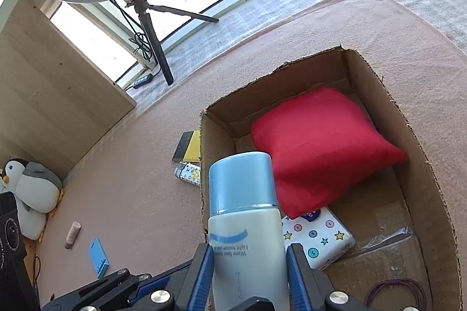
Prompt: Please compare the red cushion and the round blue lid and say which is nearer to the camera.
Response: the round blue lid

Prompt: how far is it the red cushion at pixel (322, 142) to the wooden board at pixel (45, 104)
Response: approximately 23.9 in

Prompt: What does the round blue lid measure across?
Response: approximately 1.3 in

